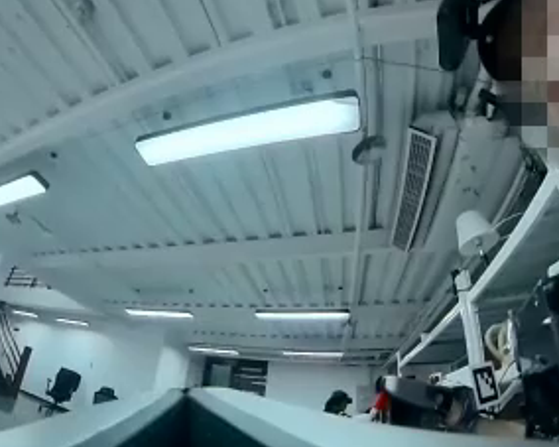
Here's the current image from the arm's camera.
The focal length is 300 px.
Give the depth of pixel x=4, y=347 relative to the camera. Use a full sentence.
Along the camera's viewing axis, pixel x=4, y=347 is 4484 mm out.
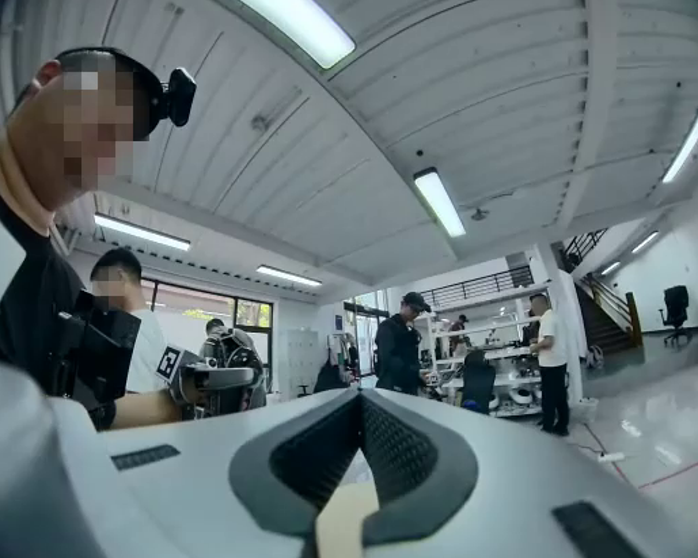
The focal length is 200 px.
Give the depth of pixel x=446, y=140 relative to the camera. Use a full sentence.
Along the camera's viewing axis, pixel x=446, y=140 is 1432 mm out.
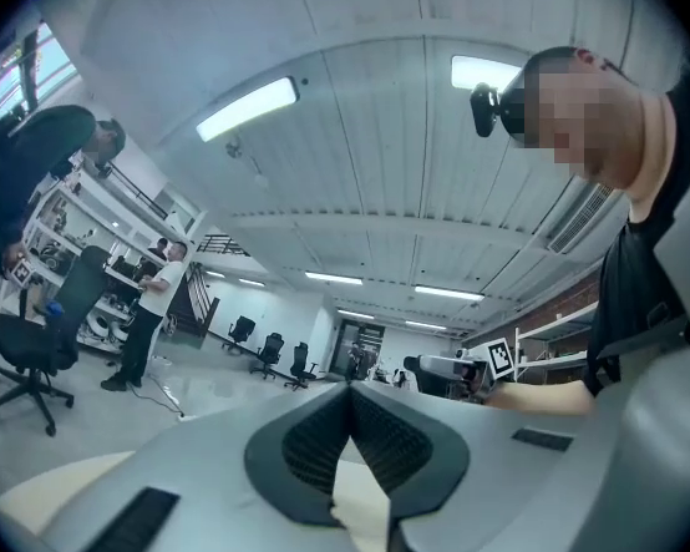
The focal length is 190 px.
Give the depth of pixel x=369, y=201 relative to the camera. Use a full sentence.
Along the camera's viewing axis, pixel x=369, y=201 is 2221 mm out.
